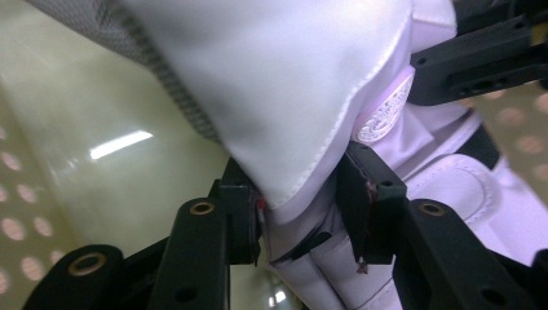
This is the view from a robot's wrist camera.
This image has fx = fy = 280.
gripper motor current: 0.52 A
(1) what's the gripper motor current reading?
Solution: 0.52 A
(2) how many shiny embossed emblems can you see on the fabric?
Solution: There is one embossed emblem.
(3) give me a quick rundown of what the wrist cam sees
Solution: Black gripper jaws are pinching a pale white-lavender fabric item with stitched seams and a shiny embossed emblem. A grey textured strip runs along its upper left, and another black mechanical part is at the upper right. Behind it is a glossy greenish surface with rows of round pinkish spots at the sides.
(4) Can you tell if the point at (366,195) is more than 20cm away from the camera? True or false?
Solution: false
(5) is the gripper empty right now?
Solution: No, it's holding something.
